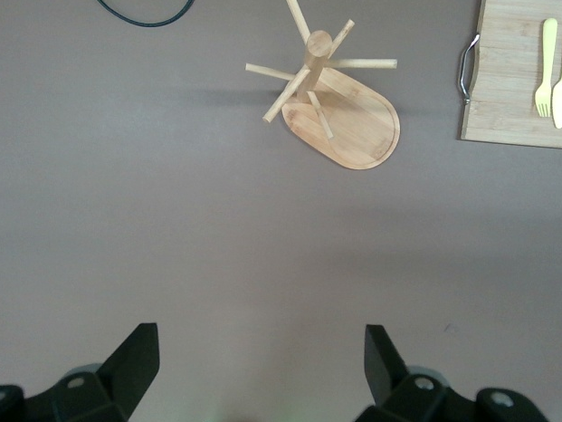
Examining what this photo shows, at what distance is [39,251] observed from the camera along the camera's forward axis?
2.165 ft

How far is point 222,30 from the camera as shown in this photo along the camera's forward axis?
604 mm

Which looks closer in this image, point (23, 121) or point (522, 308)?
point (23, 121)

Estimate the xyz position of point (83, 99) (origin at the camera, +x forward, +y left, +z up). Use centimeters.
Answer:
(62.1, 35.0, 19.9)

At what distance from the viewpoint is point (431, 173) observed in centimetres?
63.4

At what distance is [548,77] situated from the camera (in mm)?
587

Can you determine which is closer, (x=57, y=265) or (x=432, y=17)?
(x=432, y=17)

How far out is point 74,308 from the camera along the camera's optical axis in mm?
676

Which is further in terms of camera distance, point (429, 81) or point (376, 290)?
point (376, 290)

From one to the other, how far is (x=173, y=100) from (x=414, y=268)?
1.764ft

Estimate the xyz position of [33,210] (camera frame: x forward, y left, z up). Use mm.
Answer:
(649, 461, 1)

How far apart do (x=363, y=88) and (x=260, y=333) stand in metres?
0.49

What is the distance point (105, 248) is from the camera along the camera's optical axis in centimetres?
65.8

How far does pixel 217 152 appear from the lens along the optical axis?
633 millimetres

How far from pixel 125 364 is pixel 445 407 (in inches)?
4.04

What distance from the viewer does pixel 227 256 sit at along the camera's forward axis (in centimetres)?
65.9

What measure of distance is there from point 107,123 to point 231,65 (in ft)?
0.80
